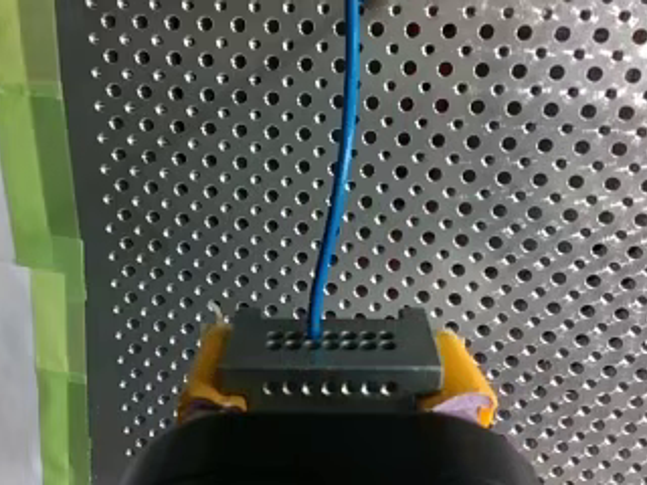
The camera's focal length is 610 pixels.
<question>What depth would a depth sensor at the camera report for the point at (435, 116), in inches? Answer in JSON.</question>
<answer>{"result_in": 14.0}</answer>
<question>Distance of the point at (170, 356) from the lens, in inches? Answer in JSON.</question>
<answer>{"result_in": 17.1}</answer>
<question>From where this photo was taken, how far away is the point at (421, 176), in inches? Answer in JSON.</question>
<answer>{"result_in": 14.5}</answer>
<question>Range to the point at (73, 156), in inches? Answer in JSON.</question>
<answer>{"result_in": 15.7}</answer>
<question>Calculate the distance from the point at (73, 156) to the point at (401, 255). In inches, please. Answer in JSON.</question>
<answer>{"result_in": 8.7}</answer>
